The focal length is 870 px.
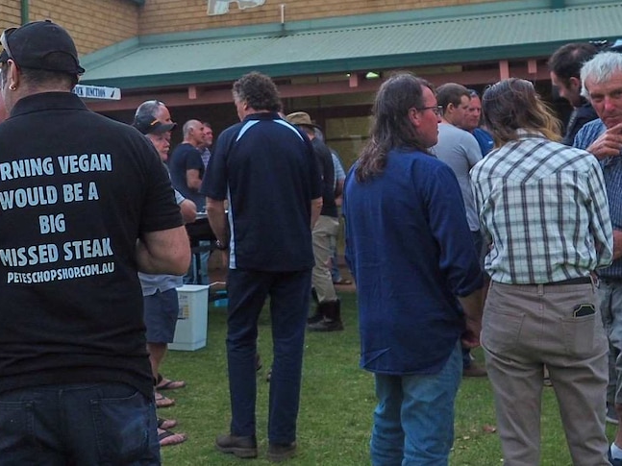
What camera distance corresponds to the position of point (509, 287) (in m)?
3.20

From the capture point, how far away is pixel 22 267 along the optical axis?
2355 millimetres

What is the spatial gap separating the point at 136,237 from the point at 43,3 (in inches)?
425

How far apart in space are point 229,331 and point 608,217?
2.33 metres

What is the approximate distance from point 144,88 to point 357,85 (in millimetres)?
2869

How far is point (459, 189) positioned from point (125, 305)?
144cm

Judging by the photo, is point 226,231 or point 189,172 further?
point 189,172

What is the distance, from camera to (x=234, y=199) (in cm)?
484

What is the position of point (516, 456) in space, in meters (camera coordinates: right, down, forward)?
(0.77, 0.84, 3.27)

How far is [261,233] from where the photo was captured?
472 cm

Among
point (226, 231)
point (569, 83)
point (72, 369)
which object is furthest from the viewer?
point (226, 231)

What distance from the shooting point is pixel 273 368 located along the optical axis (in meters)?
4.84

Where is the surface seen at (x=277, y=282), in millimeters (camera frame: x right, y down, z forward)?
(-187, 273, 4866)

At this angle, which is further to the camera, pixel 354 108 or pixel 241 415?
pixel 354 108

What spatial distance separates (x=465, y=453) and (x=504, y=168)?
214cm

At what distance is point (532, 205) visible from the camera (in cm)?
312

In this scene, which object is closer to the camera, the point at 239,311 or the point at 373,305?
the point at 373,305

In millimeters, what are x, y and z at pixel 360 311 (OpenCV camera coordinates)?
(202, 318, 3521)

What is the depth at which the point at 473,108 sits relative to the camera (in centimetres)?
619

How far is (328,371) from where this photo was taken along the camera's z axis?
22.1ft

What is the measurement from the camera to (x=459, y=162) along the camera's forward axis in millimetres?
5838

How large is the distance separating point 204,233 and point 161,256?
5866mm

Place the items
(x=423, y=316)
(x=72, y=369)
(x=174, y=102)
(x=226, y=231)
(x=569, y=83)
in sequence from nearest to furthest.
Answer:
(x=72, y=369) < (x=423, y=316) < (x=569, y=83) < (x=226, y=231) < (x=174, y=102)
